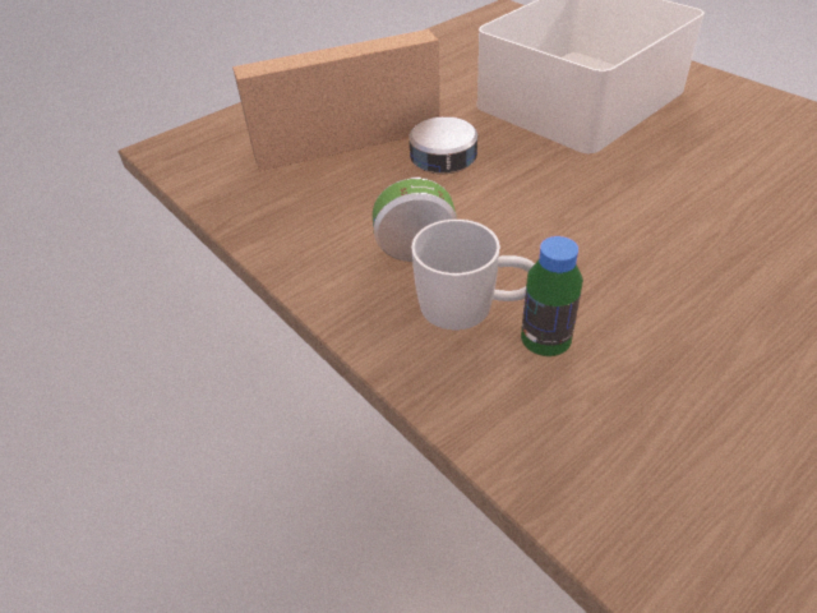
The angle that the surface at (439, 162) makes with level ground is 90 deg.
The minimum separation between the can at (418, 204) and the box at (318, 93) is 20.1 cm.
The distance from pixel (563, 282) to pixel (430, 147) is 31.9 cm.
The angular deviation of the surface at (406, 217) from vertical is 0 deg.
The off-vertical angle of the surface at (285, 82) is 0 deg.
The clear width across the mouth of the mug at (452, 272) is 7.4 cm.
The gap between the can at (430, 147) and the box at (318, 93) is 2.1 cm.
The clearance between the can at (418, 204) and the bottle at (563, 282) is 11.5 cm.
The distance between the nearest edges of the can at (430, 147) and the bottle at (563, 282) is 26.0 cm.
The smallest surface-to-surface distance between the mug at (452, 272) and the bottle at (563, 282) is 0.7 cm.
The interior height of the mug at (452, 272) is 6.8 cm.
